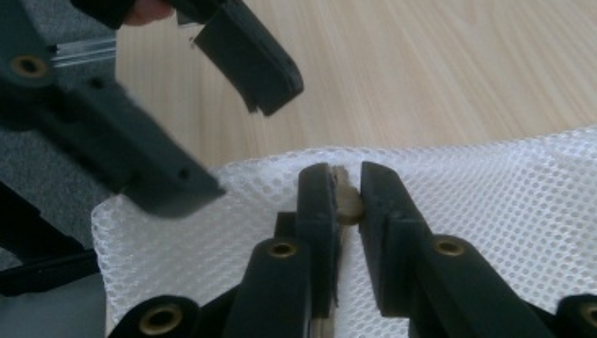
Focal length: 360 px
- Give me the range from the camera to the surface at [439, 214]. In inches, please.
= 6.7
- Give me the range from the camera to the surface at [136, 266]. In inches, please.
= 6.1
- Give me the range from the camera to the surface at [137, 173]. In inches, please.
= 3.8
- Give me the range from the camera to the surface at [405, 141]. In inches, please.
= 7.6
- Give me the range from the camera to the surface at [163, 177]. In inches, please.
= 3.8
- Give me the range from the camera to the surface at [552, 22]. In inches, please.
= 8.9
